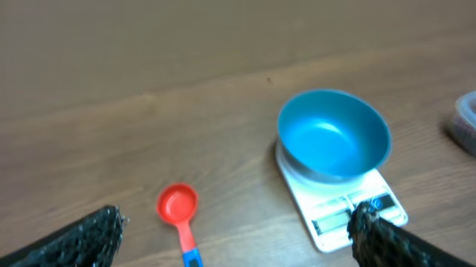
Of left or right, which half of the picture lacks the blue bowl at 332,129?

left

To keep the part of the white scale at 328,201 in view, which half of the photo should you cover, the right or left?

left

